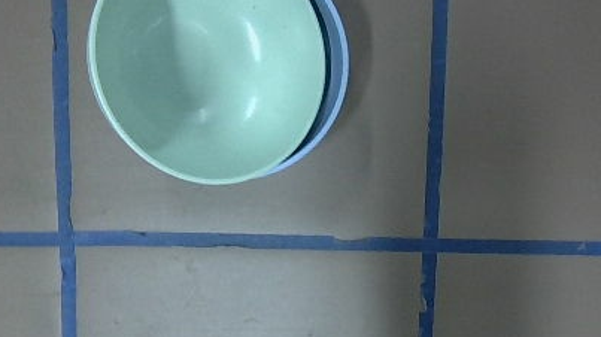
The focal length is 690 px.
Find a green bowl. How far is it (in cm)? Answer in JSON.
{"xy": [208, 52], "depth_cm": 43.2}
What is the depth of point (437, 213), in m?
0.462
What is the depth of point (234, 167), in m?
0.404
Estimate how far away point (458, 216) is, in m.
0.462
